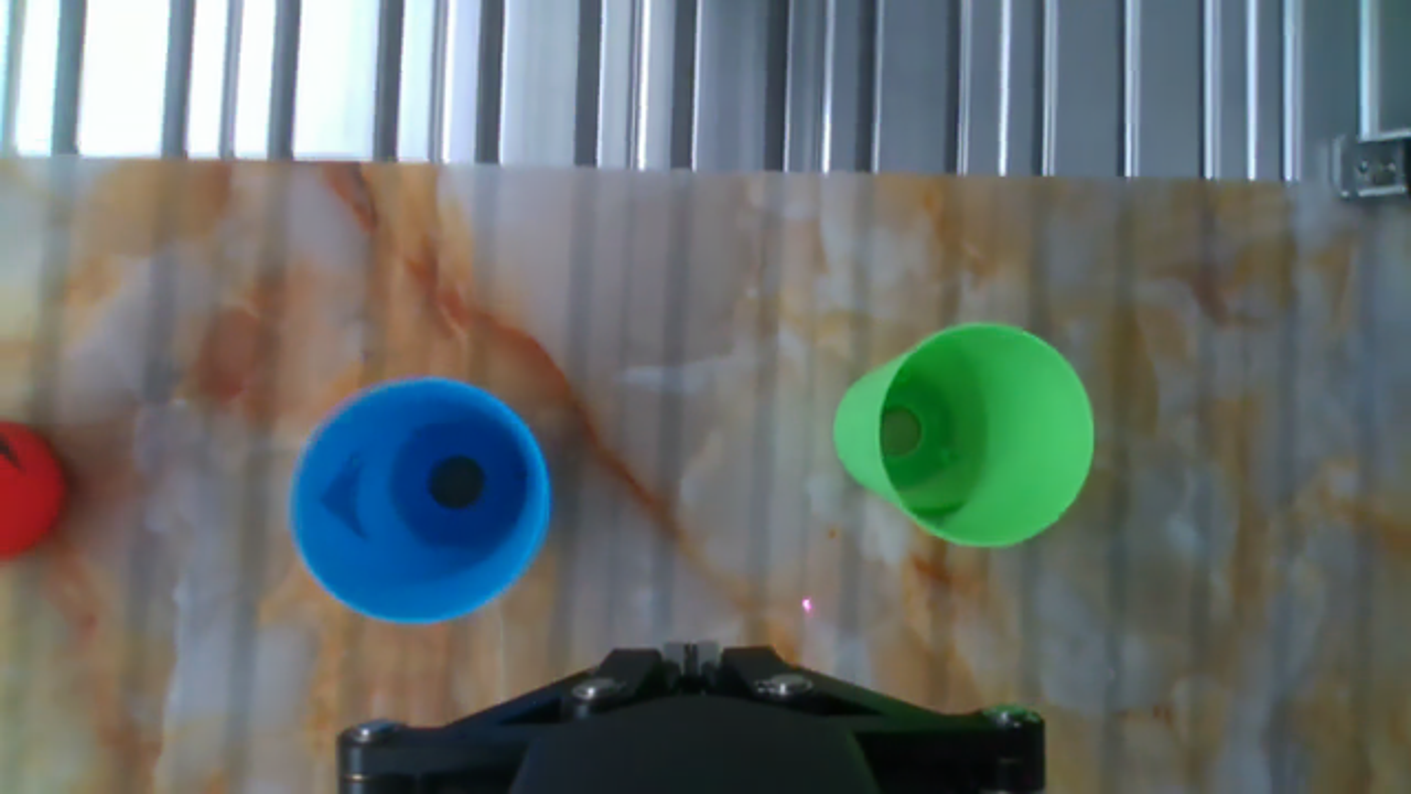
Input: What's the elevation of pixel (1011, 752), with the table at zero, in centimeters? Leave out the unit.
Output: 29.4
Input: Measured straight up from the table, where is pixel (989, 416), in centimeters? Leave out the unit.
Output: 3.1
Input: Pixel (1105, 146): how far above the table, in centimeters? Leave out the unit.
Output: 0.0
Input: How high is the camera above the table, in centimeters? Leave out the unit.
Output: 41.0
